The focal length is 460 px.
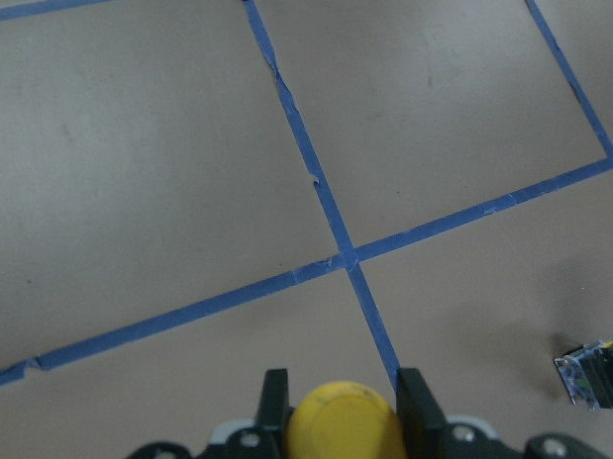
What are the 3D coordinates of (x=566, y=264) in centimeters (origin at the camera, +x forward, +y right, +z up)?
(33.5, 19.0, -2.6)

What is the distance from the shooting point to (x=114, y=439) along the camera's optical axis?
26.1 centimetres

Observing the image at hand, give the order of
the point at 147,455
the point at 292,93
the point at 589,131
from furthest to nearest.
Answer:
1. the point at 589,131
2. the point at 292,93
3. the point at 147,455

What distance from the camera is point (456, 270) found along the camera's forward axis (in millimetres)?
320

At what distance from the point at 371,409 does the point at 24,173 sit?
26.8cm

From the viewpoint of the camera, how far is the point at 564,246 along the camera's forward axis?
33.8 centimetres

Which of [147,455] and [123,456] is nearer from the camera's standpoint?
[147,455]

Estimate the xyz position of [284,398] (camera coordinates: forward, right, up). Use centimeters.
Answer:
(13.8, -0.7, -5.1)

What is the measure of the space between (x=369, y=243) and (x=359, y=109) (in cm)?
10.3

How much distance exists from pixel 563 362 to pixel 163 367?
260 mm

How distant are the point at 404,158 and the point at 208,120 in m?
0.14

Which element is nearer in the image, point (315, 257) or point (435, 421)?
point (435, 421)

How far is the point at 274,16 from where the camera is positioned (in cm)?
35.2

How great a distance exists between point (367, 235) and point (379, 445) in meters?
0.20

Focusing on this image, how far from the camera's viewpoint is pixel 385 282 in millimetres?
310

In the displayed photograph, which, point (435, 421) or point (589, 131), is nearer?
point (435, 421)

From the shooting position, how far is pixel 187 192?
0.31m

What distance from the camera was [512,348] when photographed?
0.31 meters

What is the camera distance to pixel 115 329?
277 mm

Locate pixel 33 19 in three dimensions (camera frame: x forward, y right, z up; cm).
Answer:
(32.1, -19.1, 14.7)

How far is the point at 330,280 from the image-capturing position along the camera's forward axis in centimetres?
30.5

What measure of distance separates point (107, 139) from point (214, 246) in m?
0.10

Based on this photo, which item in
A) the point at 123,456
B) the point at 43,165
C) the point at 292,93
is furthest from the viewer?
the point at 292,93
